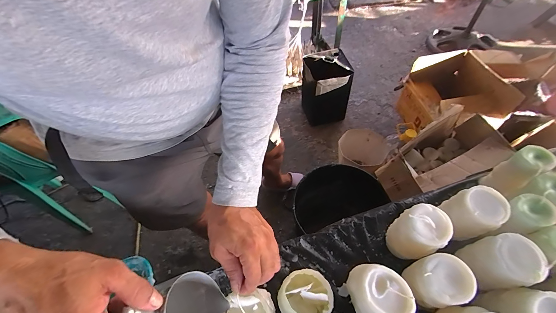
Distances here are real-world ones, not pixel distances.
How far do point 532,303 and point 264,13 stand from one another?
18.69 inches

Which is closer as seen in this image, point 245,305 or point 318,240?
point 245,305

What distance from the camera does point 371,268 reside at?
1.057ft

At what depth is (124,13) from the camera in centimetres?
18.4

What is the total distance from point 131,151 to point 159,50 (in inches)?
8.76

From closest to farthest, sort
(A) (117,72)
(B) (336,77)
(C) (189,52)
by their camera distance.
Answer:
(A) (117,72) < (C) (189,52) < (B) (336,77)

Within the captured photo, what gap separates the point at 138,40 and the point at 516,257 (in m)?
0.499

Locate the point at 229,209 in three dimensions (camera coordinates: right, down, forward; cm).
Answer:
(-6.4, 7.1, 32.9)

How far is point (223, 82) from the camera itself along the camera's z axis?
0.367m

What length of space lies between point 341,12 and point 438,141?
2.617ft

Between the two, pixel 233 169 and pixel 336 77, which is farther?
pixel 336 77

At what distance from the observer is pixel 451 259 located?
31.8 cm

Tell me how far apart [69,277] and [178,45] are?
9.60 inches

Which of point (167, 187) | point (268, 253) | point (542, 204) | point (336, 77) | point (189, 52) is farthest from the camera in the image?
point (336, 77)

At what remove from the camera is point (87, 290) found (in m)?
0.221

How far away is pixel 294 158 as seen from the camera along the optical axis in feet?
4.375

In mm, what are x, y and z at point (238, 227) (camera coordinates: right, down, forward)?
(-50, 91, 314)

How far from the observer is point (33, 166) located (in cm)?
84.7

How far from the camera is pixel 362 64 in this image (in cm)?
164.0

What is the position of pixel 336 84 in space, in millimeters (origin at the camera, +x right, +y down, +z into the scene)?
(293, -362, 1230)

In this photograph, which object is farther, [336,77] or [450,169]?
[336,77]

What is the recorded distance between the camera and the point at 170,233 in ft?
3.686

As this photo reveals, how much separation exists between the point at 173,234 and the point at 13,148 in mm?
631
